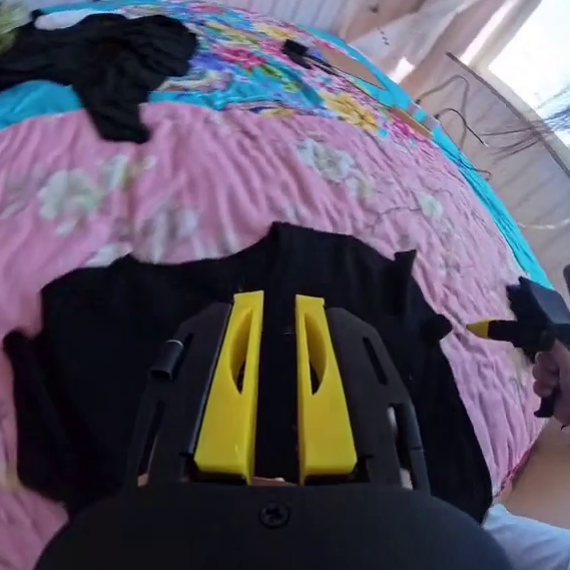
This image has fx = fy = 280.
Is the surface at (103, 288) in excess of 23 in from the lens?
no
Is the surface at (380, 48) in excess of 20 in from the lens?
yes
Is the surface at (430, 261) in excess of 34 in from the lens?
no
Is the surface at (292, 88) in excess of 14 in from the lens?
yes
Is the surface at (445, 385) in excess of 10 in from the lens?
yes
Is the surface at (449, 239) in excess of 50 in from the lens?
no
